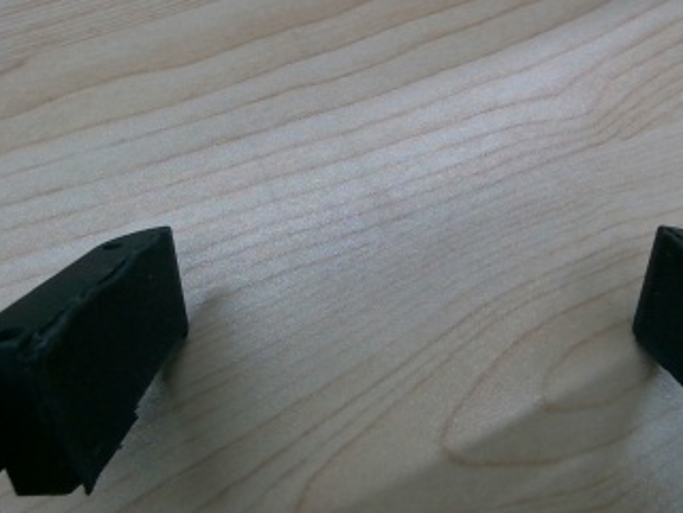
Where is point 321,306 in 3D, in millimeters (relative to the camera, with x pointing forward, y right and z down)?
(99, -4, 11)

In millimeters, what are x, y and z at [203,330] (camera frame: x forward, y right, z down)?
(99, -28, 15)

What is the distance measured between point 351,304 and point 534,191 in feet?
0.166

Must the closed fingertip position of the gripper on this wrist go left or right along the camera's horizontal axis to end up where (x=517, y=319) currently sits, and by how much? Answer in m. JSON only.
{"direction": "right", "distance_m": 0.018}

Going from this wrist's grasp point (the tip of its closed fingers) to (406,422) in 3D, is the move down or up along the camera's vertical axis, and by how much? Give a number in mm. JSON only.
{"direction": "down", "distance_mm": 30}

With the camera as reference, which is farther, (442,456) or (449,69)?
(449,69)

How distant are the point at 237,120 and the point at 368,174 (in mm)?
36

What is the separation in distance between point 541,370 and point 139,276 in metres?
0.076

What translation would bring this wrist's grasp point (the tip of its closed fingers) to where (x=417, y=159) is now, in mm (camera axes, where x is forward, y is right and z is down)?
(0, 0, -25)

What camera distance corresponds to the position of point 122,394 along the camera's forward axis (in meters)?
0.069

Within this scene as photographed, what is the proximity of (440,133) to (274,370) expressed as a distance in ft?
0.223

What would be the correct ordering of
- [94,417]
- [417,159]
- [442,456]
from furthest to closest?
[417,159] > [442,456] > [94,417]

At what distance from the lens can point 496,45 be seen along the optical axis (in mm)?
123

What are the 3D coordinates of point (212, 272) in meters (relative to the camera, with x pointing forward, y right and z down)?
(0.104, -0.028, 0.003)

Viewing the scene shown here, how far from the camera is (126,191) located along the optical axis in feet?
0.370

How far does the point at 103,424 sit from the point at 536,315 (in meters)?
0.080

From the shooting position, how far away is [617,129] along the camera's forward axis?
0.110 m

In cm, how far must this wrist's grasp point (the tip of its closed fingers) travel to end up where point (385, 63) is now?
5.5

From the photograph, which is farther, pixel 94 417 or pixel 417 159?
pixel 417 159

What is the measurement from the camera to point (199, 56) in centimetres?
12.7

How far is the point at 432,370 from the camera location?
0.092 meters

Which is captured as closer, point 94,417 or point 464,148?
point 94,417

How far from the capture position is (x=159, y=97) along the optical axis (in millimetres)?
123

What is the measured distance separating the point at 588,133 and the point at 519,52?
1.18 inches

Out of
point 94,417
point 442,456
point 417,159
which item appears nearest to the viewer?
point 94,417

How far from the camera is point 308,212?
0.107 meters

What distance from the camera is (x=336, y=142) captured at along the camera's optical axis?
114 mm
